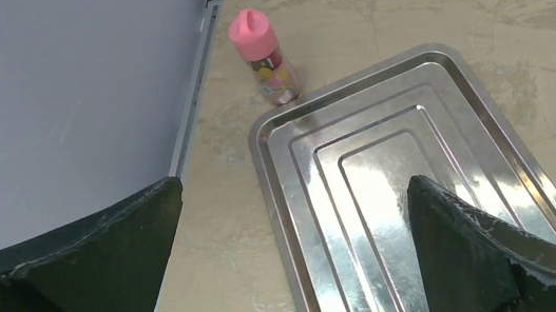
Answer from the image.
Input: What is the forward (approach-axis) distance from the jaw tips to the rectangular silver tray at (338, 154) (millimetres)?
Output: It's 189 millimetres.
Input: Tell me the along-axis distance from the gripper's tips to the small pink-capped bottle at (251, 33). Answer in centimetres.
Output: 24 centimetres or so.
